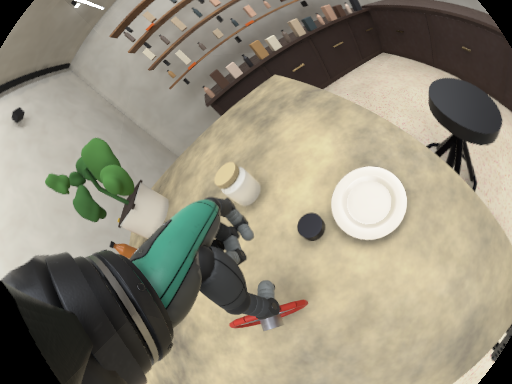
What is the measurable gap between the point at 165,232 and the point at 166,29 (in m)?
3.240

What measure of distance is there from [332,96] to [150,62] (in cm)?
295.7

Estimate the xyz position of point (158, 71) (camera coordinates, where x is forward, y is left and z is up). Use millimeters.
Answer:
(2080, 1571, 1942)

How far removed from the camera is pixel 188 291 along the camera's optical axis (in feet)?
0.226

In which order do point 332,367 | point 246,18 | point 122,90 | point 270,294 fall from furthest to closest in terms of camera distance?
point 122,90
point 246,18
point 332,367
point 270,294

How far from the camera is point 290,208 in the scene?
411mm

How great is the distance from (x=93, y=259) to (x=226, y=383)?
1.553 ft

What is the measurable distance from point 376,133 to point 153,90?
3.170 metres

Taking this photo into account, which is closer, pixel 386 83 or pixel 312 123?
pixel 312 123

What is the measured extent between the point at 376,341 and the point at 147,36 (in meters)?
2.894

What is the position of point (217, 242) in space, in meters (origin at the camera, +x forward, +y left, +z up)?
(0.177, 0.040, -0.053)

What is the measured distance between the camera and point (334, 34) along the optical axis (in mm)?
1482

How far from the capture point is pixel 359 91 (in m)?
1.635

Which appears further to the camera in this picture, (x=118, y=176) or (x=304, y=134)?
(x=118, y=176)

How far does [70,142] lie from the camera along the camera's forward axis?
114.0 cm

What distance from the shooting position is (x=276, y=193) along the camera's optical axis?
46.0 cm

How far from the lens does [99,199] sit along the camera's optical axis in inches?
50.57

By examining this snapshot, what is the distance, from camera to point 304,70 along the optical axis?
1.804m

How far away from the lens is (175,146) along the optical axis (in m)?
3.086

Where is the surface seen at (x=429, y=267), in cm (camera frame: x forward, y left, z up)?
(17.3, -29.0, -12.6)

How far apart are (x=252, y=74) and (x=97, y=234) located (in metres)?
2.287

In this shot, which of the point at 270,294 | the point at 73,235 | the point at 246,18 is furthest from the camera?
the point at 246,18
